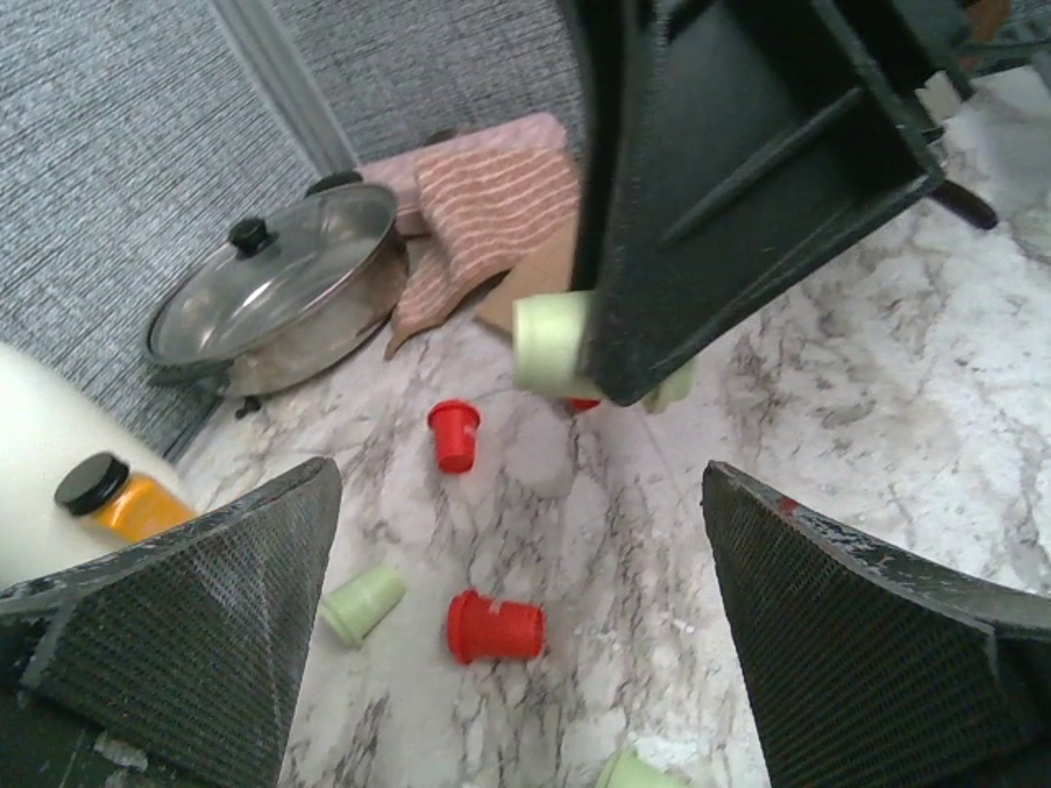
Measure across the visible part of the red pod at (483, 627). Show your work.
Physical size ≈ 4.7 cm
Endpoints: (447, 627), (544, 627)
Apparent size = 544 − 447 = 97 px
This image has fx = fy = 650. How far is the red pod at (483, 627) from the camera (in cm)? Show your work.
Distance = focal length × physical size ÷ apparent size = 650 × 4.7 ÷ 97 = 31.5 cm
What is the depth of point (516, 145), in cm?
64.6
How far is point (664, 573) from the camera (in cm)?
32.5
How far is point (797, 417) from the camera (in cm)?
36.2
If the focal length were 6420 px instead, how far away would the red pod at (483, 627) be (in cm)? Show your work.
Distance = focal length × physical size ÷ apparent size = 6420 × 4.7 ÷ 97 = 311.1 cm
